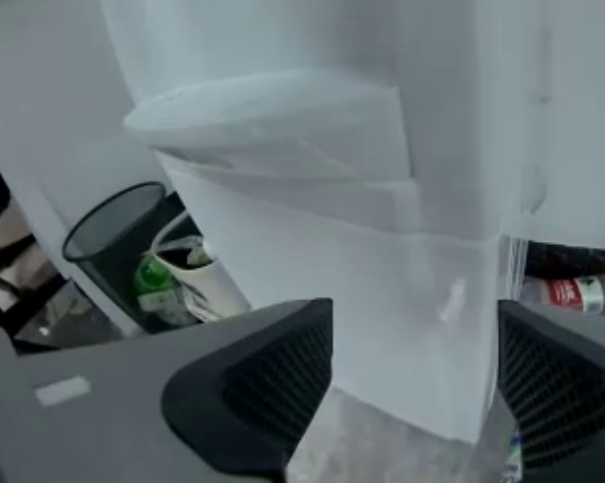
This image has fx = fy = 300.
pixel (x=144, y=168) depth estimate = 694 millimeters
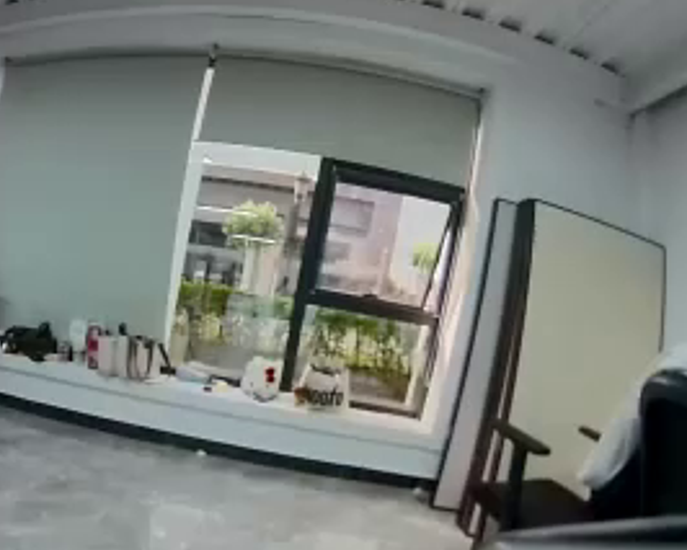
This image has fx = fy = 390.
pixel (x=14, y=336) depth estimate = 1756 millimeters
